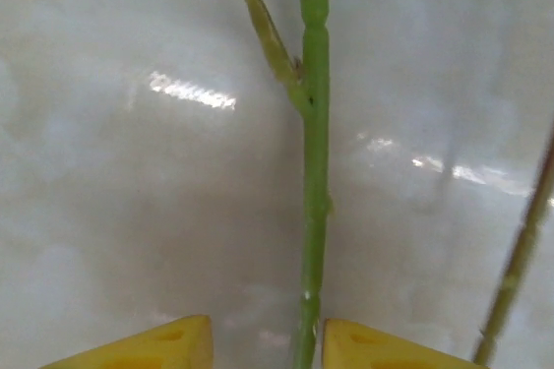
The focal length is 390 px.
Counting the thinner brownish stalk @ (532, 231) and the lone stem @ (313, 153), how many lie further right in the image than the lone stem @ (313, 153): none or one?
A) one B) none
A
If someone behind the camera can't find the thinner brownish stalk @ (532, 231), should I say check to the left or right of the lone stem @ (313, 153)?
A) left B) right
B
